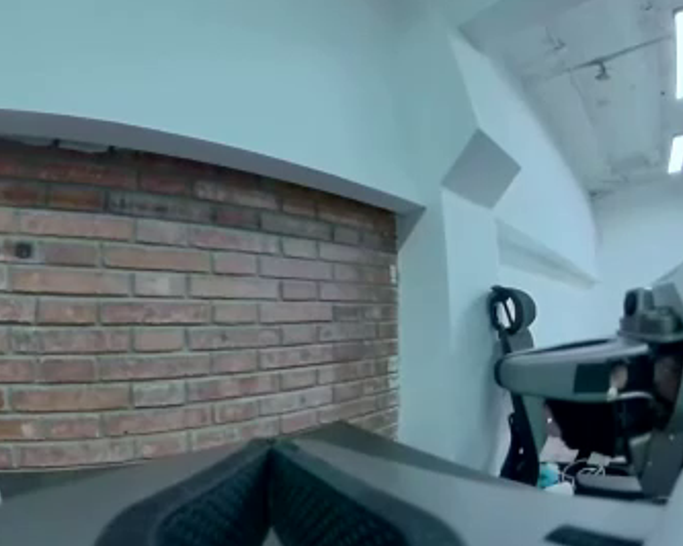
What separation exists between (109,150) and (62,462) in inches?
26.03

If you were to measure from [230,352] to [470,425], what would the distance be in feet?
2.716

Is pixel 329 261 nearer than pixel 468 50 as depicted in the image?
Yes

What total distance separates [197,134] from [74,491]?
69.1cm

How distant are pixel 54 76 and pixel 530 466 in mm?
1467

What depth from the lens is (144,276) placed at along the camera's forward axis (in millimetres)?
552

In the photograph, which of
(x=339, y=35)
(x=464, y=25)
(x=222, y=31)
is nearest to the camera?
(x=222, y=31)

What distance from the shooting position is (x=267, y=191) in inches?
30.72

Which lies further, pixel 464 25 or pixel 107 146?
pixel 464 25

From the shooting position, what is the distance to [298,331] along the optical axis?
2.606 ft

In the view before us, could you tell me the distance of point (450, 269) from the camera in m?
0.968

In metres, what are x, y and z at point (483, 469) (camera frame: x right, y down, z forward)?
(0.555, 0.711, 1.021)

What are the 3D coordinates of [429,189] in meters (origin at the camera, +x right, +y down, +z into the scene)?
(0.290, -0.269, 1.007)

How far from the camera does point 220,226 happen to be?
681 mm

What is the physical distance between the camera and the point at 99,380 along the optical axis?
0.462m

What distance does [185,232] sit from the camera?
0.623 m

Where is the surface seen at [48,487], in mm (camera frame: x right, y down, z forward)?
(-470, 363, 300)

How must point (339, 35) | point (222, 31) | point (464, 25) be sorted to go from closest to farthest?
1. point (222, 31)
2. point (339, 35)
3. point (464, 25)

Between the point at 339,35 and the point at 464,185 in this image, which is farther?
the point at 464,185

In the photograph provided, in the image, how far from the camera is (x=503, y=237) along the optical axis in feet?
5.208

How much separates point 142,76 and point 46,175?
0.278 meters

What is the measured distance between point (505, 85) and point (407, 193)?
6.278 feet

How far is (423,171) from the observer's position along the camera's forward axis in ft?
3.342
